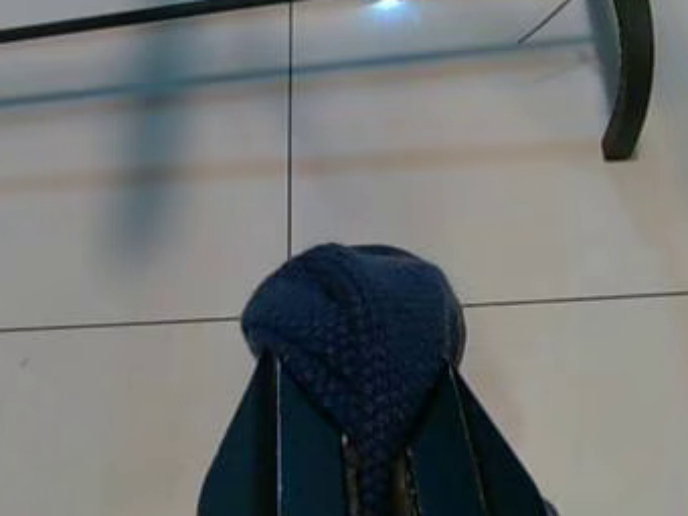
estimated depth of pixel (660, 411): 0.728 m
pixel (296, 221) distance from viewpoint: 0.836 m
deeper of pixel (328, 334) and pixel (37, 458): pixel (37, 458)
